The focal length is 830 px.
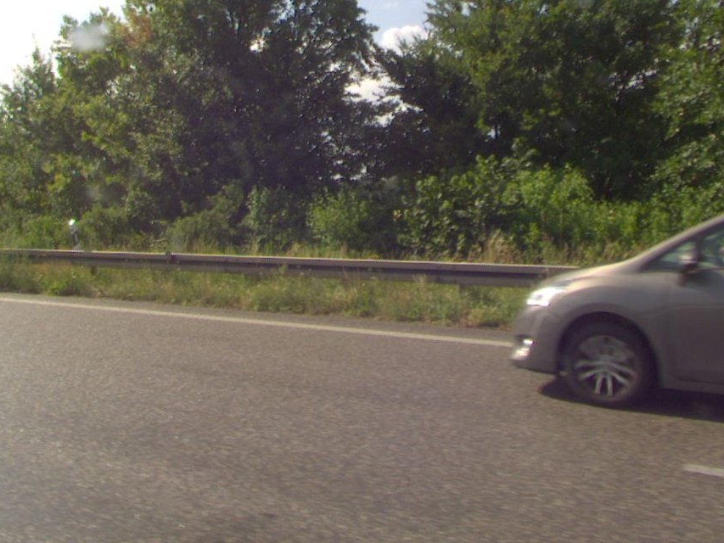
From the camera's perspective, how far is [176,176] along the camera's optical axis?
63.7 ft

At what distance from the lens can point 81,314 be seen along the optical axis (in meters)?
12.2

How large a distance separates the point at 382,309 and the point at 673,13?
1202 cm

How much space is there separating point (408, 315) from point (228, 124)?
1005cm

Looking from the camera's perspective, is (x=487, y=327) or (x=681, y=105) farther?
(x=681, y=105)

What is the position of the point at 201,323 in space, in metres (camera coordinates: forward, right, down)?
(11.26, -2.20, 0.68)

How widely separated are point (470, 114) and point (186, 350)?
10004 mm

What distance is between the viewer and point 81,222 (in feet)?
65.2

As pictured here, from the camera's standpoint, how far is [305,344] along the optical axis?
9591 mm

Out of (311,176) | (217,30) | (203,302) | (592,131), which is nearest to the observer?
(203,302)

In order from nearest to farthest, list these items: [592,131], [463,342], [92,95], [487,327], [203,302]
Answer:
1. [463,342]
2. [487,327]
3. [203,302]
4. [592,131]
5. [92,95]

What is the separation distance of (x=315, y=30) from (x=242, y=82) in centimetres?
249

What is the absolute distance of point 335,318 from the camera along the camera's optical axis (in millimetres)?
12047

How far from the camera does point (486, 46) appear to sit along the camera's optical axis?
17763mm

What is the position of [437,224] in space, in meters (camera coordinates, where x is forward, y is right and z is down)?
(15.16, 1.33, -0.83)

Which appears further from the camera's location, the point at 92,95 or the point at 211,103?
the point at 92,95

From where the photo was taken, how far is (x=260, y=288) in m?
13.5

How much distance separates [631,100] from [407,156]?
6.06 m

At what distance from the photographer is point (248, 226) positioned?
1763 cm

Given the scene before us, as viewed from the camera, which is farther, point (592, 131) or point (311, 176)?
point (311, 176)

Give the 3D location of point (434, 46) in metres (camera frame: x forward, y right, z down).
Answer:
(18.24, 1.57, -4.77)

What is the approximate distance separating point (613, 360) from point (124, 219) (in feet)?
49.7

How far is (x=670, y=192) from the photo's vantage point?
1560cm
